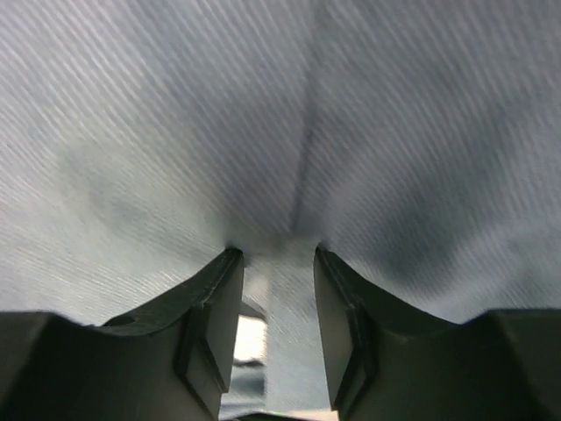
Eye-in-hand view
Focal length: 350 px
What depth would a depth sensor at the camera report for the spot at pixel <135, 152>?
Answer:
11 centimetres
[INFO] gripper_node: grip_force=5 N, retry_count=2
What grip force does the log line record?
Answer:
The log line records a grip force of 5 N.
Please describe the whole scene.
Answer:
A greyish-blue fabric with fine ribbed lines fills most of the view, and a seam or fold runs down its upper middle part. Two gripper fingers reach in from the bottom edge, with a small bright patch visible between them. The image is noticeably blurred.
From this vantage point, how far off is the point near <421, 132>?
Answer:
10 centimetres
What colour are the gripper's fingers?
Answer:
The gripper's fingers are black.
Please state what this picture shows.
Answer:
The picture shows a close, blurred view of a ribbed fabric with the two dark fingers of a gripper in front of it.
